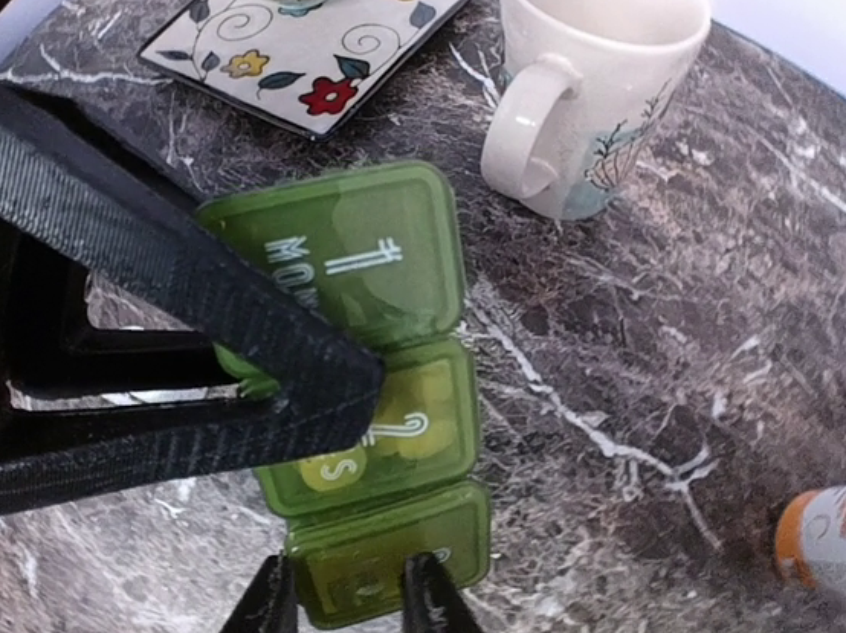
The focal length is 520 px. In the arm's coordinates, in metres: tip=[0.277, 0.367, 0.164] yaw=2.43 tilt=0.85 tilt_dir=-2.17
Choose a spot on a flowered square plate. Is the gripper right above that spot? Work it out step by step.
Flowered square plate: at (300, 69)
Spot straight below the gripper: (351, 576)
Offset right in the picture ≈ -0.052 m
Offset up in the picture ≈ 0.300 m
Picture right, in the arm's axes = (cos(yaw), sin(yaw)) = (cos(2.43), sin(2.43)) = (-0.757, 0.653)
Picture up, in the arm's axes = (-sin(yaw), cos(yaw)) = (-0.653, -0.757)
Move = offset right × picture right + offset up × picture up = -0.052 × (-0.757, 0.653) + 0.300 × (-0.653, -0.757) = (-0.157, -0.261) m
Goal = tip + move = (0.277, 0.367) + (-0.157, -0.261) = (0.120, 0.106) m
Length of the move = √((-0.157)² + (-0.261)²) = 0.305 m
Lined up (within 0.02 m)? 0.305 ≥ 0.02, so no
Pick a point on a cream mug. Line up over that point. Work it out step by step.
Cream mug: at (605, 20)
Spot straight below the gripper: (351, 576)
Offset right in the picture ≈ 0.122 m
Offset up in the picture ≈ 0.226 m
Picture right, in the arm's axes = (cos(yaw), sin(yaw)) = (cos(2.43), sin(2.43)) = (-0.757, 0.653)
Picture up, in the arm's axes = (-sin(yaw), cos(yaw)) = (-0.653, -0.757)
Move = offset right × picture right + offset up × picture up = 0.122 × (-0.757, 0.653) + 0.226 × (-0.653, -0.757) = (-0.240, -0.091) m
Goal = tip + move = (0.277, 0.367) + (-0.240, -0.091) = (0.037, 0.276) m
Length of the move = √((-0.240)² + (-0.091)²) = 0.257 m
Lined up already (within 0.02 m)? 0.257 ≥ 0.02, so no
